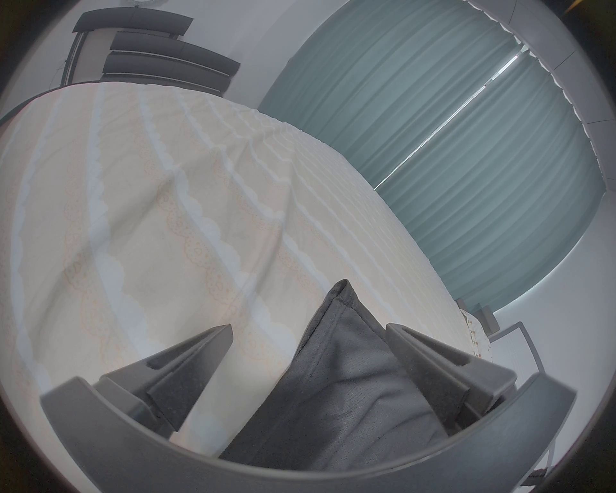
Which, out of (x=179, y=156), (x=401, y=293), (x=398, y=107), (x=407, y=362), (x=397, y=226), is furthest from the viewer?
(x=398, y=107)

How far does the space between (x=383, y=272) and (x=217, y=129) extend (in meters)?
0.393

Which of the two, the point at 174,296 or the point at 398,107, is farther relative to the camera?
the point at 398,107

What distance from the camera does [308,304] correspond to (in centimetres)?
14.5

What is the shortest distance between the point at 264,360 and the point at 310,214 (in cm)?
19.5

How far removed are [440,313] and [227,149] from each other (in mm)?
750

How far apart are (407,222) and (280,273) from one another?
142.1cm

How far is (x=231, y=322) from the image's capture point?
0.095 metres

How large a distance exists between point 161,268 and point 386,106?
168.8 cm

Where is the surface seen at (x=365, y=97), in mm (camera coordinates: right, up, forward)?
(501, 1291, 1084)

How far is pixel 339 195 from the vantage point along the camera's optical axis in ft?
1.290

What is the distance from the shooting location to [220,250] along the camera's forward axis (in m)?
0.119

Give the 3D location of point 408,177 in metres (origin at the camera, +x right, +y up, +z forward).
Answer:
(0.811, 0.560, 1.149)

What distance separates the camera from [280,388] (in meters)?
0.084

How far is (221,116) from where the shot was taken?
25.6 centimetres

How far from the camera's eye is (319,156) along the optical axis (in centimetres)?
53.8

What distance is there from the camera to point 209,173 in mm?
156

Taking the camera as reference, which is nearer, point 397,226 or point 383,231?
point 383,231

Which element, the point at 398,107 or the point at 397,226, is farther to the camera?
the point at 398,107

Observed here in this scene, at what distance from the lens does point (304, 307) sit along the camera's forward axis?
0.140m

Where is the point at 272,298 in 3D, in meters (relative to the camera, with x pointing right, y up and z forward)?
(-0.027, -0.040, 0.125)

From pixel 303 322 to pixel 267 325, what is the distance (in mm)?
34

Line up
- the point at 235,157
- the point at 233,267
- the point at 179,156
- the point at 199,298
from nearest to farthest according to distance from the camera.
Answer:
1. the point at 199,298
2. the point at 233,267
3. the point at 179,156
4. the point at 235,157
